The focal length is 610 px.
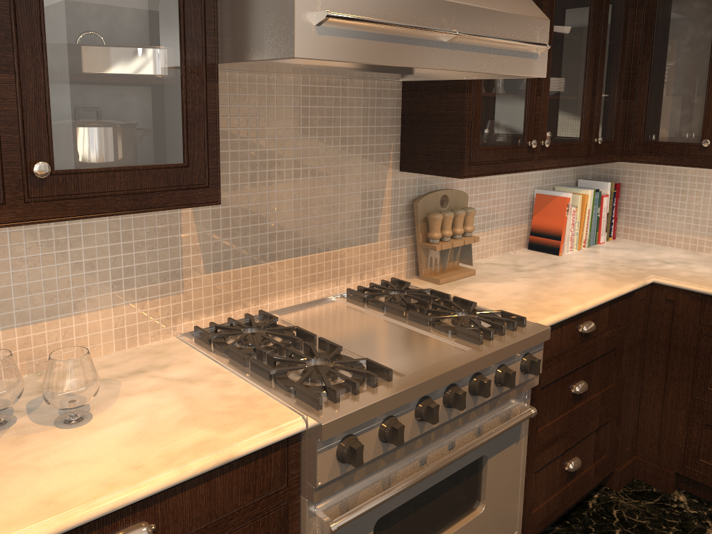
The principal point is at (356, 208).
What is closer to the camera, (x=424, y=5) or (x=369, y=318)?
(x=424, y=5)

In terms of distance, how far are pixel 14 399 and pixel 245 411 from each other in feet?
1.55

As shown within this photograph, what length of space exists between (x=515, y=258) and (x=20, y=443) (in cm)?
211

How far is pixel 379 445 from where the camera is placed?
146cm

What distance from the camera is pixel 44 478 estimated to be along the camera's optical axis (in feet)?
3.63

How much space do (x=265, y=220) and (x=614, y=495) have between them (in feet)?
6.18

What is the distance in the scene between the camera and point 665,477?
8.45ft

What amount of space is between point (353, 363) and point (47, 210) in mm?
811

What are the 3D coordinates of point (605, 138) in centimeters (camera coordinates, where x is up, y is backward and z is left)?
(32, -278, -113)

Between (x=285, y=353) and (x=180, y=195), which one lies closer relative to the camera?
(x=180, y=195)

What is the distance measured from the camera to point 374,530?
1.57 meters

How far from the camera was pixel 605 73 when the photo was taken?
106 inches

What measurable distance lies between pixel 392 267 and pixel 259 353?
2.83ft

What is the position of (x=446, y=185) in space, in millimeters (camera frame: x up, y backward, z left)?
(95, -2526, -373)

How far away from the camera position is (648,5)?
2.75 metres

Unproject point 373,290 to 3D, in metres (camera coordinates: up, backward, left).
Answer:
(-0.29, -2.17, -0.06)

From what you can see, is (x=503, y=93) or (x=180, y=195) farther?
(x=503, y=93)

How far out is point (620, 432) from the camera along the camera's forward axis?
8.38ft

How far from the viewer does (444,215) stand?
7.74 feet

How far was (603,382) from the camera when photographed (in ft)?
7.89

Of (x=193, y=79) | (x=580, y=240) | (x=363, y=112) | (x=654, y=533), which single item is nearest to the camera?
(x=193, y=79)

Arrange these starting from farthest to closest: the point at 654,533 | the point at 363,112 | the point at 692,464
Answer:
the point at 692,464
the point at 654,533
the point at 363,112

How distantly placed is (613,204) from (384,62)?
2.21 m
